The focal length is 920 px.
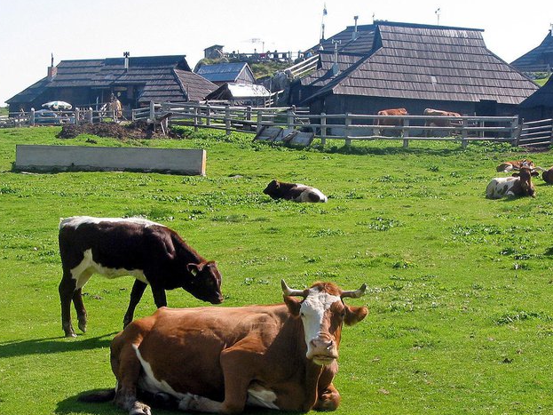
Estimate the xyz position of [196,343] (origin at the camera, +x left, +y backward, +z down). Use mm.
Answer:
(792, -9161, 1351)

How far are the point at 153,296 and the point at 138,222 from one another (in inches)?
58.0

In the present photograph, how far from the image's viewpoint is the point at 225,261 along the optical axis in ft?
54.8

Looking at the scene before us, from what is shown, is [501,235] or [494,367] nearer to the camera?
[494,367]

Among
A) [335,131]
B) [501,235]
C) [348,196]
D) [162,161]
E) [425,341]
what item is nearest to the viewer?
[425,341]

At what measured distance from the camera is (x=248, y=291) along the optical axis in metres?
14.1

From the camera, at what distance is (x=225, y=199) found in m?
24.1

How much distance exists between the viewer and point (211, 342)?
9.13 m

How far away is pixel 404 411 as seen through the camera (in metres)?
8.54

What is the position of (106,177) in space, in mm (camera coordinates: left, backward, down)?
(5181, -28379, -925)

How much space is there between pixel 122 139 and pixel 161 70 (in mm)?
34898

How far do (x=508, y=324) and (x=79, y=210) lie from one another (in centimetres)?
1340

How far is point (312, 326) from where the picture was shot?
8.33 meters

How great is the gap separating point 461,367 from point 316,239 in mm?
8803

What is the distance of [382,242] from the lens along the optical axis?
58.5 ft

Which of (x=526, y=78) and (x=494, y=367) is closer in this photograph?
(x=494, y=367)

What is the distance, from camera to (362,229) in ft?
63.4

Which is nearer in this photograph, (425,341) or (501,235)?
(425,341)

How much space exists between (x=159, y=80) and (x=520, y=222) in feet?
170

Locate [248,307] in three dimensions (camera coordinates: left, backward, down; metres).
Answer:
(0.29, -9.69, 1.06)

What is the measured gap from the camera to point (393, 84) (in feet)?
164

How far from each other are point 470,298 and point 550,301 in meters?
1.13

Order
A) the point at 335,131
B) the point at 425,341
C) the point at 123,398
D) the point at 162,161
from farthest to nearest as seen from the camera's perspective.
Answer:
1. the point at 335,131
2. the point at 162,161
3. the point at 425,341
4. the point at 123,398
